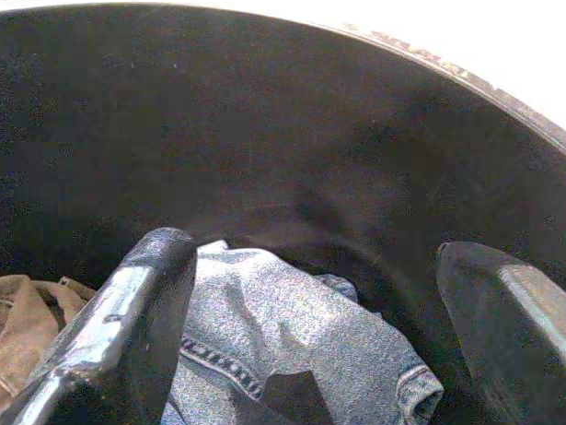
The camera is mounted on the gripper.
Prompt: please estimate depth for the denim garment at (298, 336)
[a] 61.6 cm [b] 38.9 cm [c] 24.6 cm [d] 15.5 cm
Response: [c] 24.6 cm

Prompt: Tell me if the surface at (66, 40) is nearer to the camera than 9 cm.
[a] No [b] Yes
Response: [a] No

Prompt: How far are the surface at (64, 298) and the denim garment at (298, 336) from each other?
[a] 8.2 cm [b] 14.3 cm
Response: [b] 14.3 cm

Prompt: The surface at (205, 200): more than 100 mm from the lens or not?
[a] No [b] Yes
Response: [b] Yes

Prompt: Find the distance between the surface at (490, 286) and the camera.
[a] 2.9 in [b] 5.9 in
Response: [a] 2.9 in

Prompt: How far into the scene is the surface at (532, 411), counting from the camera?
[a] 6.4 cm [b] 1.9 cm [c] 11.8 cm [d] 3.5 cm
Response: [a] 6.4 cm

